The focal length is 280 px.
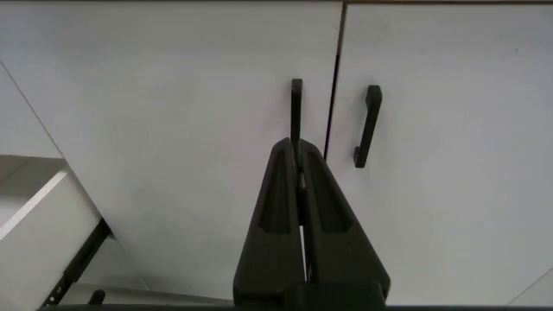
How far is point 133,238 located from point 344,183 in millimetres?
418

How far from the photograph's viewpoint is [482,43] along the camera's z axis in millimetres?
259

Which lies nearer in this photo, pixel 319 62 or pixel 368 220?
pixel 319 62

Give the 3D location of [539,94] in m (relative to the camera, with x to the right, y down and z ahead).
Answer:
(0.277, -0.066, 0.285)

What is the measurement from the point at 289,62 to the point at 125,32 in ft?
0.56

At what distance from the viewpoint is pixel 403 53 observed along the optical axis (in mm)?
274

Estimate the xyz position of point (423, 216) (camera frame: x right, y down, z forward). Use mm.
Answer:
(231, 90, 425)

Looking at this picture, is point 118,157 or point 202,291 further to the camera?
point 202,291

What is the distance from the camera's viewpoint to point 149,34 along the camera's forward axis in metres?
0.28

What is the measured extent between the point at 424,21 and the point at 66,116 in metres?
0.43

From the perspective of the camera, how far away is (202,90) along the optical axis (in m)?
0.32

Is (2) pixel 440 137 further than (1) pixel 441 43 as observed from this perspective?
Yes

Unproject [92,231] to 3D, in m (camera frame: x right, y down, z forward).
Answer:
(-0.328, 0.135, 0.504)

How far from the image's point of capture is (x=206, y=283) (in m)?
0.64

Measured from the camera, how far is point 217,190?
0.43 m

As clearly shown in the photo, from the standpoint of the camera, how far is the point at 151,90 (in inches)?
12.75

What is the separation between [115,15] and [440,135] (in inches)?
14.81

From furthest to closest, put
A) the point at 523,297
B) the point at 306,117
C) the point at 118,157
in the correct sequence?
the point at 523,297
the point at 118,157
the point at 306,117

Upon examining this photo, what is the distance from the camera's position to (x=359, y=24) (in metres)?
0.26

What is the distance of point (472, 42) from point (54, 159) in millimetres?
559

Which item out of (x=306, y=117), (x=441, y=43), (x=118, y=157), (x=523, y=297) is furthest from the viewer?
(x=523, y=297)

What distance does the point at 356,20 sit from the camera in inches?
10.19

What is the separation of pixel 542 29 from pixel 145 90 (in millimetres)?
400
